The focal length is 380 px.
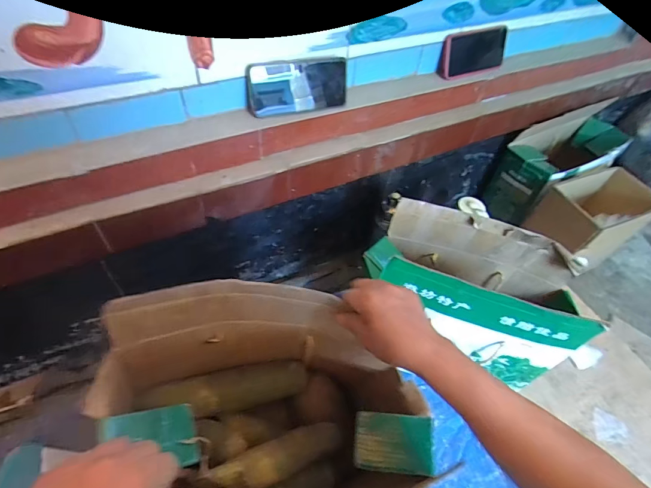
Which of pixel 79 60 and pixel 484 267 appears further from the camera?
pixel 484 267

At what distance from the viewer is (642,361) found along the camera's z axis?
0.87 meters

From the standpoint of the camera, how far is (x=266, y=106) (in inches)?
22.88

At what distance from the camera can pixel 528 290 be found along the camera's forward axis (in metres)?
0.70

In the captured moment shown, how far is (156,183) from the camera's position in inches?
21.88

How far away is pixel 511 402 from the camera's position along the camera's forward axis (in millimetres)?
325

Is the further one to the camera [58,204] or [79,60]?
[58,204]

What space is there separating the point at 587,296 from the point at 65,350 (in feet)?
3.91

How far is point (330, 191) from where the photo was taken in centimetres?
76.5

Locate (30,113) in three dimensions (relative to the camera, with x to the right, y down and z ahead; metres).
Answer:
(-0.362, -0.160, 0.462)

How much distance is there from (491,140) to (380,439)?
68.0cm

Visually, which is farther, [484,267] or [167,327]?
[484,267]

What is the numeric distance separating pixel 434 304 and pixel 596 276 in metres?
0.63

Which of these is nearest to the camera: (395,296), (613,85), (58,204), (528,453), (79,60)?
(528,453)

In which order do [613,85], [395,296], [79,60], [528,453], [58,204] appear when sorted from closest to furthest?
[528,453] < [395,296] < [79,60] < [58,204] < [613,85]

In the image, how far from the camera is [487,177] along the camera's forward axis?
0.97m

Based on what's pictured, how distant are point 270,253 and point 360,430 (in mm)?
456

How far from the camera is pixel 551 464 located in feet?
0.98

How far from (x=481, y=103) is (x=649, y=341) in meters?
0.73

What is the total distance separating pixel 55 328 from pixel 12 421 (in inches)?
7.44

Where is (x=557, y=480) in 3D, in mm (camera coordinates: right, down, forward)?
(182, 186, 296)

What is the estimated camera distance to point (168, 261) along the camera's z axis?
69.9 centimetres

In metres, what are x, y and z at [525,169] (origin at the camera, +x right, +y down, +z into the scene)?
(0.459, -0.171, 0.865)
